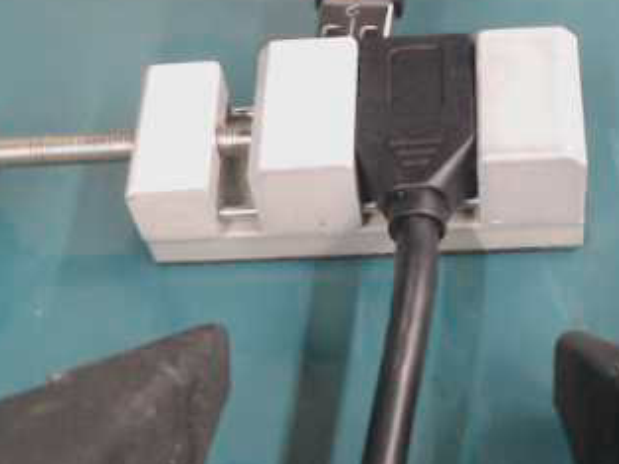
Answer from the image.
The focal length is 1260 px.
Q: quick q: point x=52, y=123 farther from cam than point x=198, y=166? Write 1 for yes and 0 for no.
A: 1
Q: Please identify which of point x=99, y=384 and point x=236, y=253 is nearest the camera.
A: That would be point x=99, y=384.
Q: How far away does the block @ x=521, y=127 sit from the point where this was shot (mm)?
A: Estimated at 159 mm.
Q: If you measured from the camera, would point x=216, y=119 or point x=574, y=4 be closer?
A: It's point x=216, y=119.
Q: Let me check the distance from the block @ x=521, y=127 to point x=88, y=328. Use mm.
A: Approximately 68 mm.
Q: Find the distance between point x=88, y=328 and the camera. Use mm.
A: 180 mm from the camera.
